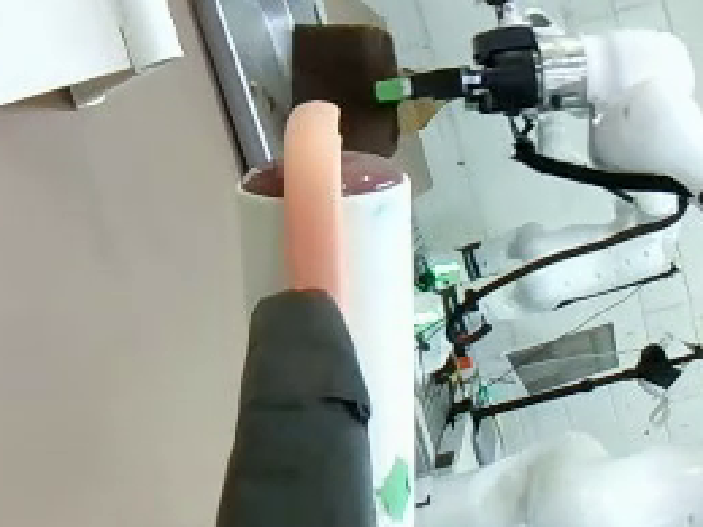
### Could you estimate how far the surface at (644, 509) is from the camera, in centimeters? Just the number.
102.5

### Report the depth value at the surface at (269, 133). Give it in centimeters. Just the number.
95.9

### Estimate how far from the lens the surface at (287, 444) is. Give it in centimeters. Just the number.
11.8

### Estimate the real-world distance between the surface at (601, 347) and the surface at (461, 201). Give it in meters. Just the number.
0.980

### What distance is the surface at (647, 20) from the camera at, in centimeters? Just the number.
403.4

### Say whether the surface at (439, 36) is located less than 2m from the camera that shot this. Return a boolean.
False

